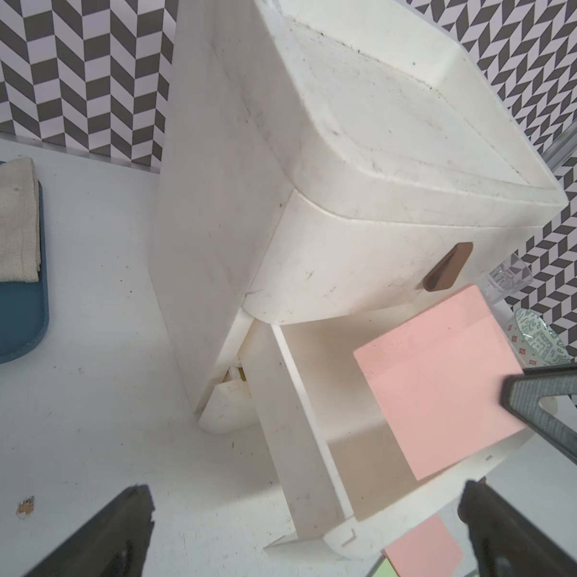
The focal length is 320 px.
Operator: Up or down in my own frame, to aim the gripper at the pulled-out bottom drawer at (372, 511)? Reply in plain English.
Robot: For pointing at the pulled-out bottom drawer at (372, 511), the required vertical shift in the gripper's frame is down.
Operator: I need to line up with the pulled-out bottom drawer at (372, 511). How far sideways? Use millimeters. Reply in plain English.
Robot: The sideways correction needed to align the end effector with the pulled-out bottom drawer at (372, 511) is 42 millimeters right.
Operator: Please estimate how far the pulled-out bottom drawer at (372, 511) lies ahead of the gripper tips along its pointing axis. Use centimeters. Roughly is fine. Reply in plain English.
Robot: To be level with the pulled-out bottom drawer at (372, 511), the gripper must still advance 5 centimeters.
